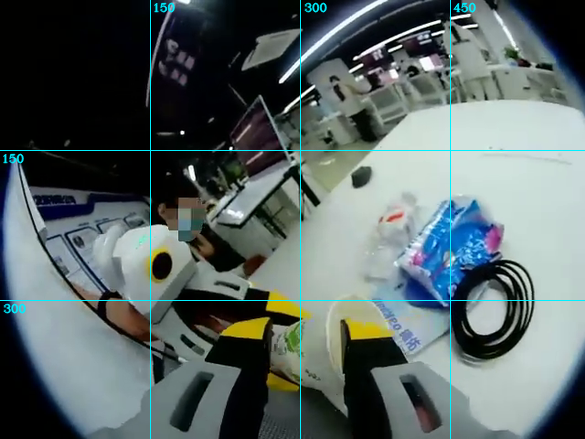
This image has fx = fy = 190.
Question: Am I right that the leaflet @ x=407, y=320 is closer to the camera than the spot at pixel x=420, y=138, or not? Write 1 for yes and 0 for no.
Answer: 1

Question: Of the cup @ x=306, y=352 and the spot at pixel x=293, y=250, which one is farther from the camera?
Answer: spot at pixel x=293, y=250

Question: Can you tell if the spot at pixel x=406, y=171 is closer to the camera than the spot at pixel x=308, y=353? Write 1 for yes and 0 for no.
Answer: 0

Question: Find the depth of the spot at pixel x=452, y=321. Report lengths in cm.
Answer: 13.8

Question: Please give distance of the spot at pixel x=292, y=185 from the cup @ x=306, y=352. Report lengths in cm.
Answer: 198.3

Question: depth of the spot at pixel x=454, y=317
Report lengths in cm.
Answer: 13.9

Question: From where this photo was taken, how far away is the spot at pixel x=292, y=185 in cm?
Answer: 200.4

